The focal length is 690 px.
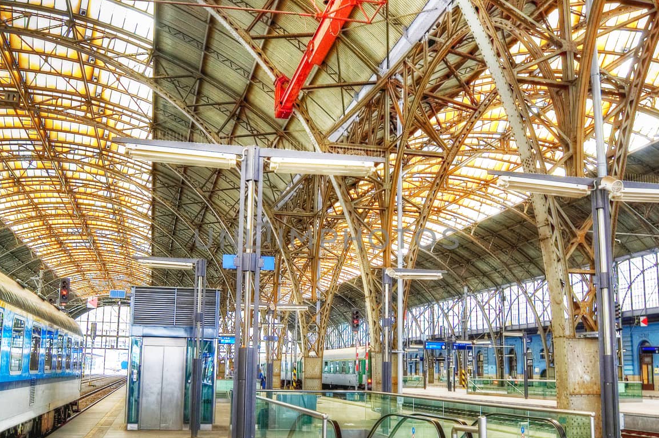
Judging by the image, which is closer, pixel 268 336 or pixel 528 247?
pixel 268 336

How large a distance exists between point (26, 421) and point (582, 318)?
12.2m

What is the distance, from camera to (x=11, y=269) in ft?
231

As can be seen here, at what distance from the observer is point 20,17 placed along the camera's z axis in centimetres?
2654

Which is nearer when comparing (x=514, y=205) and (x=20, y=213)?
(x=514, y=205)

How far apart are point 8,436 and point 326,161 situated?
416 inches

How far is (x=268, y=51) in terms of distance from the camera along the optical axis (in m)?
22.6

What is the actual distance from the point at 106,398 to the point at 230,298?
45.6 ft

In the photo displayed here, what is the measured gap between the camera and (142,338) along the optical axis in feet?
63.6

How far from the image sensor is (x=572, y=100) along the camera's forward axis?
11.8 meters

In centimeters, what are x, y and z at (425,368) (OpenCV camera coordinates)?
(706, 1097, 5074)

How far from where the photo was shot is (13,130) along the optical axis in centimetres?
4082

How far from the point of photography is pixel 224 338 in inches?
1653

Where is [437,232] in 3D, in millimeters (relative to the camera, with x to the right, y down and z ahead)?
(8200, 1049, 52643)

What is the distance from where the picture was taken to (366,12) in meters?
17.8

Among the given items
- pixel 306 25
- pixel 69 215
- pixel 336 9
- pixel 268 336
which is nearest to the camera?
pixel 336 9

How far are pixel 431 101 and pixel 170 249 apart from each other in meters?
43.0

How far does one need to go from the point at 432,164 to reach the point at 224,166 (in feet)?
93.7

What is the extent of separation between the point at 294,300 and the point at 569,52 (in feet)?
85.7

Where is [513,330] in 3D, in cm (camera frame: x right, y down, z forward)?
(1528, 921, 5743)

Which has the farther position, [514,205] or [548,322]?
[548,322]

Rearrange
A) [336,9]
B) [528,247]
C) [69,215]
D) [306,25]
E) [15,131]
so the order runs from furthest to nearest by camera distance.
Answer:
[69,215]
[528,247]
[15,131]
[306,25]
[336,9]

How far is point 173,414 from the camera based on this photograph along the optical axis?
19.2 m
